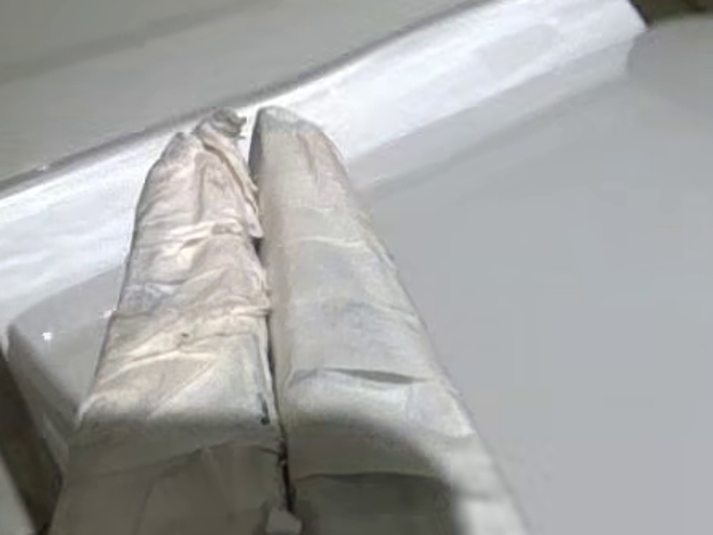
Operator: What's the distance to point 403,53 from the camera position? A rough figure will do.
Robot: 563 mm.
Operator: Point 459,94 — depth? A rough figure will do.
Robot: 563 mm.
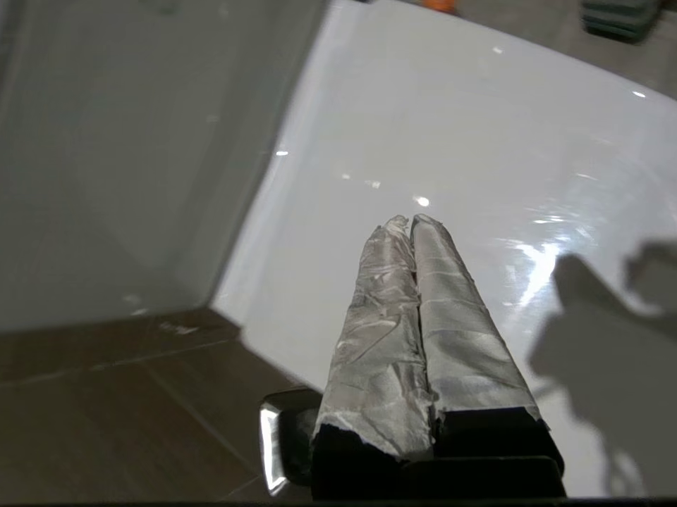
Operator: What's the distance to the toilet bowl at pixel 477,141 from the camera position? A rough figure will do.
Robot: 386 mm.
Operator: Point 41,476 — depth? A rough figure will do.
Robot: 595 mm.
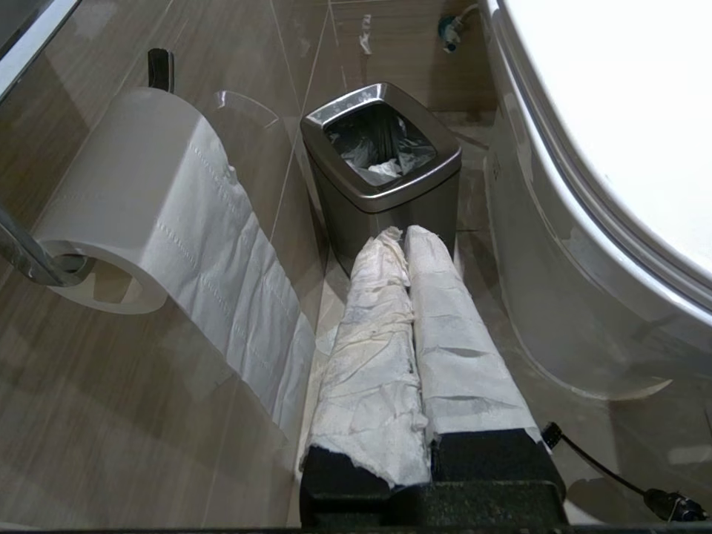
Operator: What's the distance to the wall-mounted roll at pixel 177,216 from the camera position? A rough figure will do.
Robot: 237 mm.
Operator: Point 481,233 — depth? A rough figure will do.
Robot: 964 mm.
